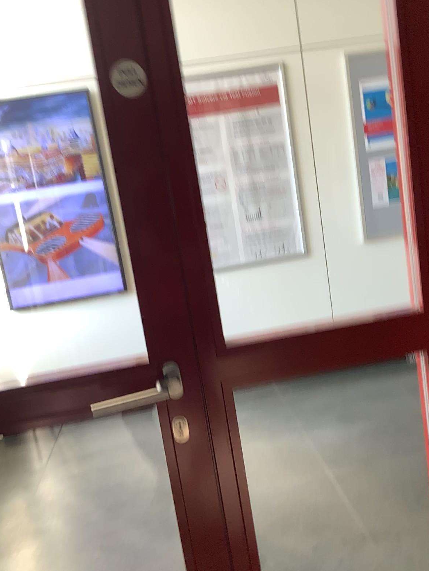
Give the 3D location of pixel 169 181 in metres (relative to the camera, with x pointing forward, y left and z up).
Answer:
(1.06, 0.08, 0.19)

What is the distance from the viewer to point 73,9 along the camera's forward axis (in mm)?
3517

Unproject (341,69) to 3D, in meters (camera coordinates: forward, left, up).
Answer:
(3.71, -0.81, 1.38)

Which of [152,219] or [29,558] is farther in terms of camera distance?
[29,558]

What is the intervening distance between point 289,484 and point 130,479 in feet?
2.77

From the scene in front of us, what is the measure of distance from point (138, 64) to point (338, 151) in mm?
2953

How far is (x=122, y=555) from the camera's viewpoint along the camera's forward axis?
2.37 meters

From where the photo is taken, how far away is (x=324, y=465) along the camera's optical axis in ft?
9.24

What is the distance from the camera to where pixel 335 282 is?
3906 mm

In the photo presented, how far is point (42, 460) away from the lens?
3390 mm

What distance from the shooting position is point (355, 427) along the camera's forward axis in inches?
125

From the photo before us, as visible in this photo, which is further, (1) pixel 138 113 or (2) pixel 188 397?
(2) pixel 188 397

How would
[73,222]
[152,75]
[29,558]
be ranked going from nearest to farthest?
[152,75], [29,558], [73,222]

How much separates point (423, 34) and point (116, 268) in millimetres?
2820

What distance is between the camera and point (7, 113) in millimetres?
3526

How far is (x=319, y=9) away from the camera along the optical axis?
143 inches

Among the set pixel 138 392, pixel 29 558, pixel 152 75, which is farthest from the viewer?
pixel 29 558

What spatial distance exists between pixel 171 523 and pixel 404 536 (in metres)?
0.97

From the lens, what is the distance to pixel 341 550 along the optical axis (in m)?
2.18

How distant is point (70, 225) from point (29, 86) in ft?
2.81

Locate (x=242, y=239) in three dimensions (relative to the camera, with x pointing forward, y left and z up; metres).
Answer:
(3.81, -0.19, 0.31)

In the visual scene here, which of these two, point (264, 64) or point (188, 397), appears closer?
point (188, 397)

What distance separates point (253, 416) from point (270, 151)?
1677 millimetres
